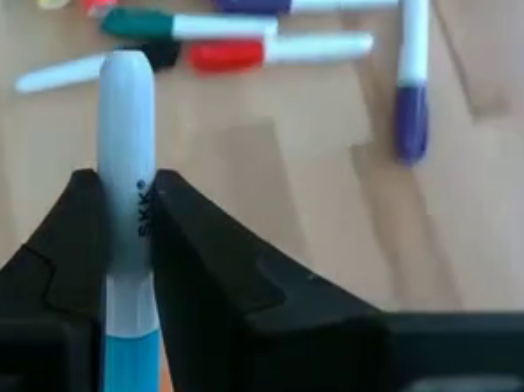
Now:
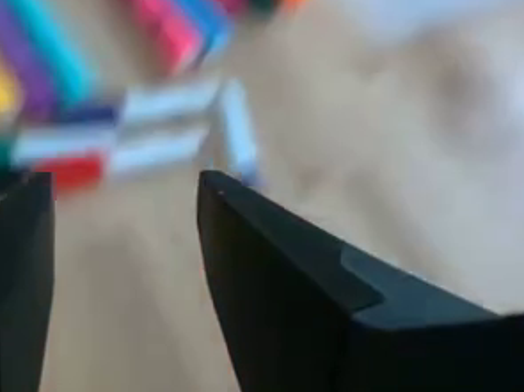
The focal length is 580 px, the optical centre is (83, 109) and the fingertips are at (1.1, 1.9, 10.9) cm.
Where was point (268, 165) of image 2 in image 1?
[441, 83]
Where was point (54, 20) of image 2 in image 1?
out of view
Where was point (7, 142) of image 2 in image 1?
[170, 17]
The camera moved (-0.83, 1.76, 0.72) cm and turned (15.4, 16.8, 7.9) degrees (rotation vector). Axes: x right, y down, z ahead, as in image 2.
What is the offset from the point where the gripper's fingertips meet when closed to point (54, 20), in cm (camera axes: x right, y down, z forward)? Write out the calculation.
Match in image 1: out of view, so can't triangulate
Estimated depth ≈ 31.8 cm
Right of the camera = (x - centre x) × depth / focal length = (54 - 83) × 31.8 / 580 = -1.6 cm
Down from the camera = (y - centre y) × depth / focal length = (20 - 109) × 31.8 / 580 = -4.9 cm
From the fingertips = (right, down, depth) - fingertips = (-1.6, -4.9, 31.8) - (1.1, 1.9, 10.9) = (-2.7, -6.8, 20.9) cm
Between the fingers? no
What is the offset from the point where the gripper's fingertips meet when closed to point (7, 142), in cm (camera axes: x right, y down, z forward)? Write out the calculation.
Match in image 1: (170, 17)
Lens distortion: small
Corrected for the turn = (170, 17) rotated by (-15.4, -16.8, -7.9) degrees = (-4, 175)
Disparity in y = 175 - 142 = 33 px
Pixels from centre = 175 - 109 = 66 px
Depth = (focal length × move down - pixels from centre × move ahead) / disparity = (580 × 1.76 - 66 × 0.72) / 33 = (1020.8 - 47.52) / 33 = 973.28 / 33 = 29.5 cm
Right of the camera = (x - centre x) × depth / focal length = (7 - 83) × 29.5 / 580 = -3.9 cm
Down from the camera = (y - centre y) × depth / focal length = (142 - 109) × 29.5 / 580 = 1.7 cm
From the fingertips = (right, down, depth) - fingertips = (-3.9, 1.7, 29.5) - (1.1, 1.9, 10.9) = (-5.0, -0.2, 18.6) cm
Between the fingers? no
